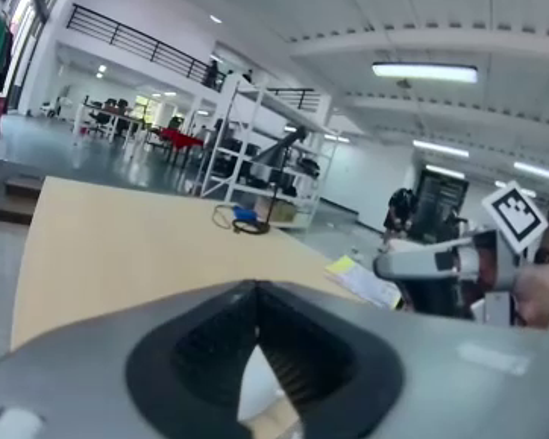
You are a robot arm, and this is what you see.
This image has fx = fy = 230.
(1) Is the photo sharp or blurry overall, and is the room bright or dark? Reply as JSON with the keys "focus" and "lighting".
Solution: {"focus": "blurry", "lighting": "bright"}
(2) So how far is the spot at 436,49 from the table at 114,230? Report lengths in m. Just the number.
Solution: 3.12
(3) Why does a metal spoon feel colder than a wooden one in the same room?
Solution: Metal conducts heat away from your hand faster than wood does.
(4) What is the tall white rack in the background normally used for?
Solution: It is used for storing things on its shelves.
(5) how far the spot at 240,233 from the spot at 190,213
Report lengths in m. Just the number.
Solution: 0.22
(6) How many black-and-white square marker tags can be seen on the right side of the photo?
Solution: Just one
